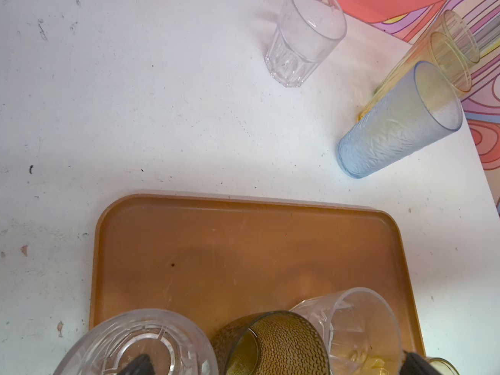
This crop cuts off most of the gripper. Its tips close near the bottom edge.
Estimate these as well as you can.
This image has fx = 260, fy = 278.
Question: Please estimate how far the orange-brown tray at (245, 245) lies ahead of the gripper tips along its pointing axis.
A) 0.180 m
B) 0.299 m
Answer: A

Question: Give the horizontal offset in the image from the fingertips to the orange-brown tray at (245, 245).
A) 0.031 m left
B) 0.031 m right
Answer: A

